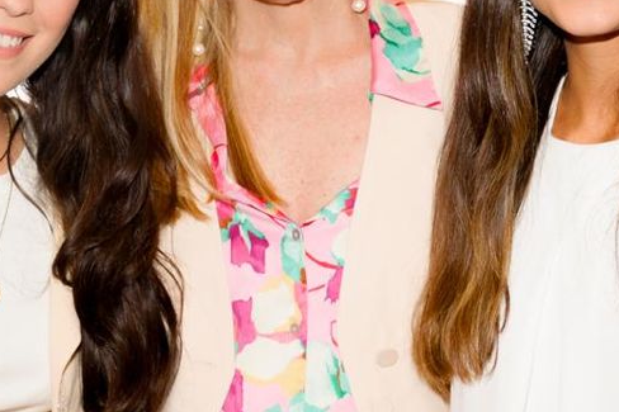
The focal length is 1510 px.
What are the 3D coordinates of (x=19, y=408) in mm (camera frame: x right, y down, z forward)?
(-375, 262, 1961)

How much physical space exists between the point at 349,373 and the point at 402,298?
12 cm

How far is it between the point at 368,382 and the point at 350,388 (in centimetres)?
3

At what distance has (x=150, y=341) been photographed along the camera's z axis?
203 centimetres

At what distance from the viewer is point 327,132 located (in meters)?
2.19

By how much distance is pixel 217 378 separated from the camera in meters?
2.04

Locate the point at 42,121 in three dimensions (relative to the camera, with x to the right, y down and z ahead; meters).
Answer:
(-0.38, -0.12, 2.13)

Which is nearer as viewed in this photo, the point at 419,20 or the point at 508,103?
the point at 508,103

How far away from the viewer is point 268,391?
2.04m

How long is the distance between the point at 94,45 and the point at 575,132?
2.30 ft

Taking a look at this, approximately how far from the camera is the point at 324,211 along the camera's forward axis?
209cm

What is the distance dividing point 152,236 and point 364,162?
1.01 feet

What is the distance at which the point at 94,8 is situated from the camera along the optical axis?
2.10m

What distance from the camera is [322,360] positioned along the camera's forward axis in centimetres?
202

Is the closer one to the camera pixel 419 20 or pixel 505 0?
pixel 505 0

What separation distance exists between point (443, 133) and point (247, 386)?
1.44 ft

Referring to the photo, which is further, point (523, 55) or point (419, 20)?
point (419, 20)

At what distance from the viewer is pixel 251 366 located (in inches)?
80.4

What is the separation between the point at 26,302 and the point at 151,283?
6.8 inches

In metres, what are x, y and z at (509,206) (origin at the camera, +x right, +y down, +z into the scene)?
(0.24, 0.00, 1.85)

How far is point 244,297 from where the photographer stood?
206cm
